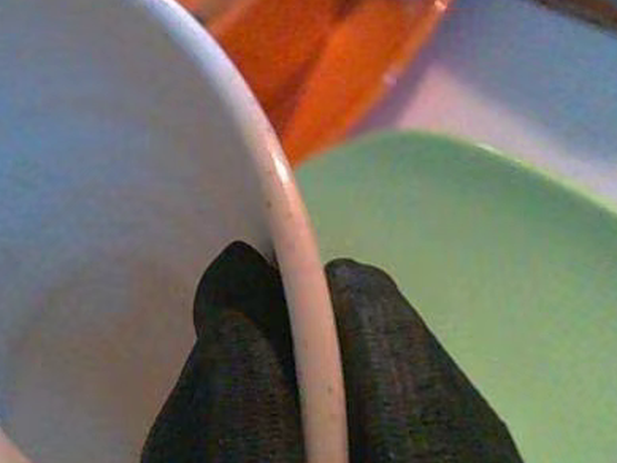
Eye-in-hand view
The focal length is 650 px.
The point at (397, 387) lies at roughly 6.4 cm from the camera.
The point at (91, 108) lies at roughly 11.9 cm from the camera.
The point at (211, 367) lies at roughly 6.6 cm from the camera.
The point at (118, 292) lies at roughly 13.6 cm from the camera.
